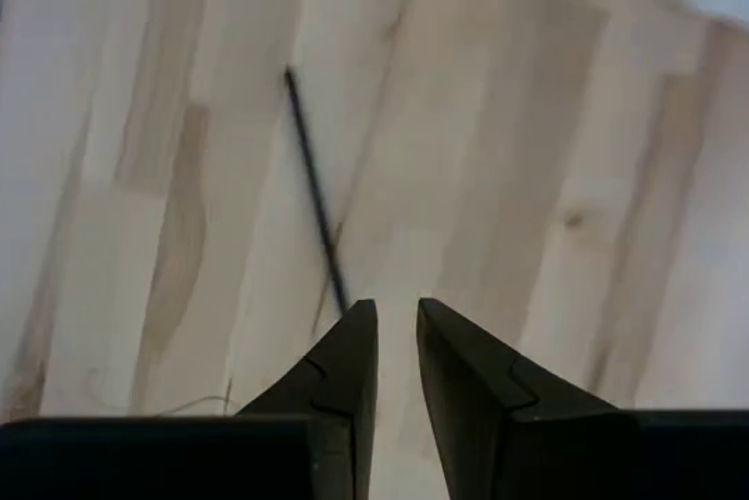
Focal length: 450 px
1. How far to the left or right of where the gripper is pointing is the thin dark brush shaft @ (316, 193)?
From here, 33 millimeters to the left.
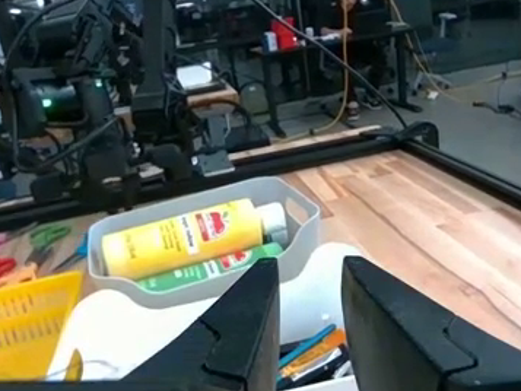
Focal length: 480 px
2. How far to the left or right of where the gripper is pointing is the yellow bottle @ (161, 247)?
From here, 105 millimeters to the left.
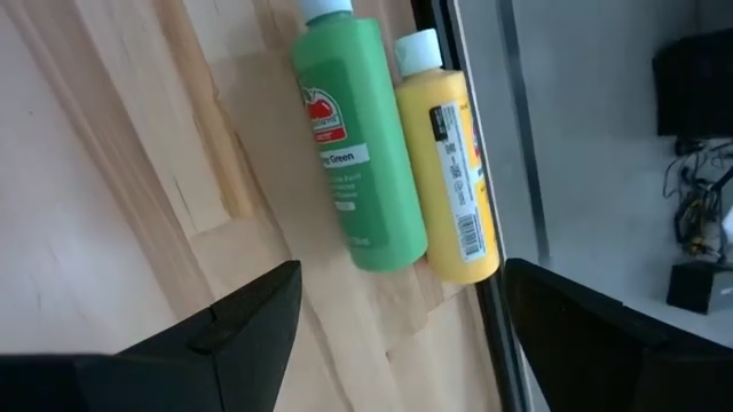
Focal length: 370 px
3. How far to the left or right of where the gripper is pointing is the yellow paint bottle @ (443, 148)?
From here, 34 millimeters to the right.
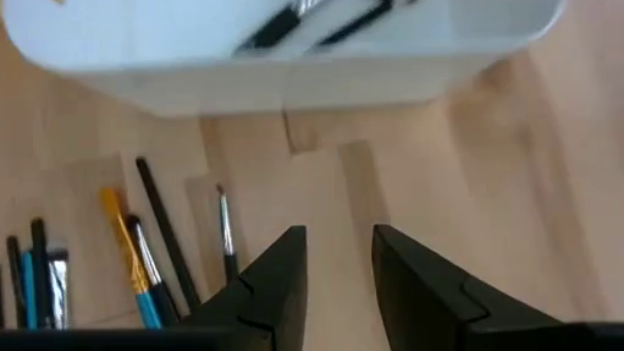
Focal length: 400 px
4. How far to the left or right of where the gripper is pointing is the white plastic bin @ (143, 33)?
From here, 100 millimeters to the left.
